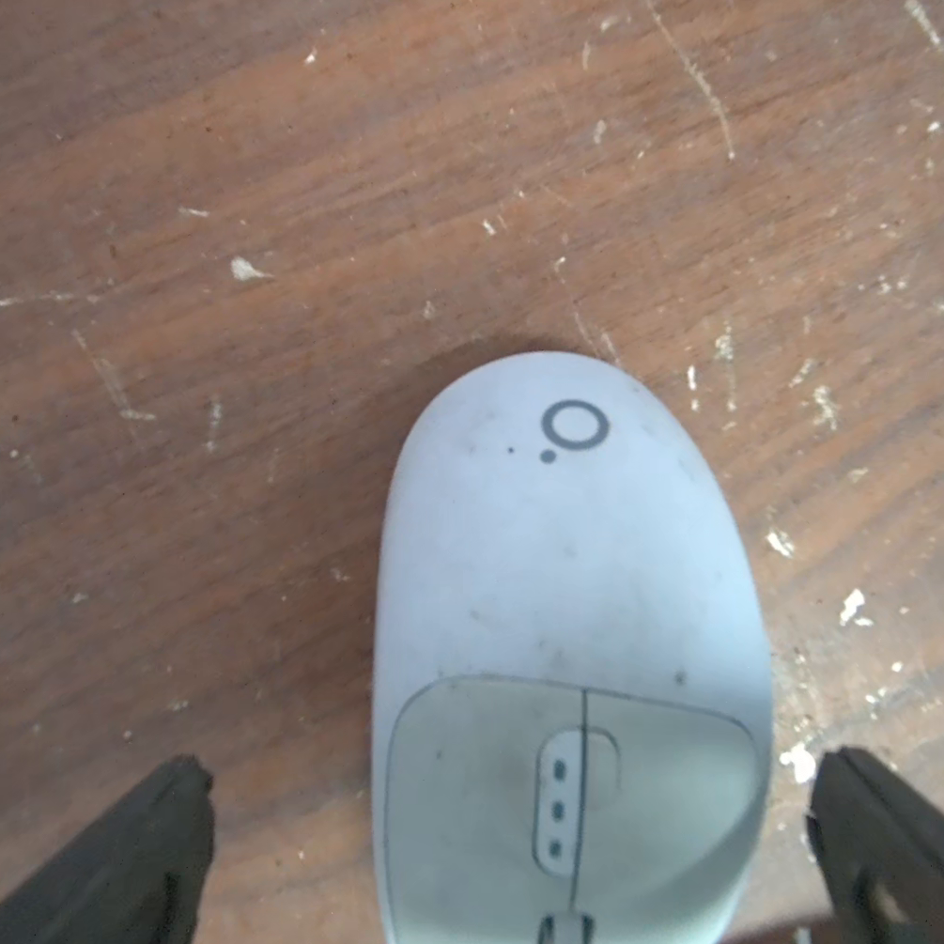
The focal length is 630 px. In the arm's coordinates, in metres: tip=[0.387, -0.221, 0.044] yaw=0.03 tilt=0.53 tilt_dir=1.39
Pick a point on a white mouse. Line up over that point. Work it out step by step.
White mouse: at (571, 644)
Where the gripper would land: (499, 784)
Error right in the picture ≈ 0.010 m
Error up in the picture ≈ 0.021 m
Picture right, in the arm's axes = (cos(yaw), sin(yaw)) = (cos(0.03), sin(0.03)) = (1.000, 0.030)
Picture up, in the arm's axes = (-sin(yaw), cos(yaw)) = (-0.030, 1.000)
Move = error right × picture right + error up × picture up = 0.010 × (1.000, 0.030) + 0.021 × (-0.030, 1.000) = (0.009, 0.021) m
Goal = tip + move = (0.387, -0.221) + (0.009, 0.021) = (0.396, -0.200) m
Length of the move = √(0.009² + 0.021²) = 0.023 m
Lined up before moving (within 0.02 m)? 0.023 ≥ 0.02, so no
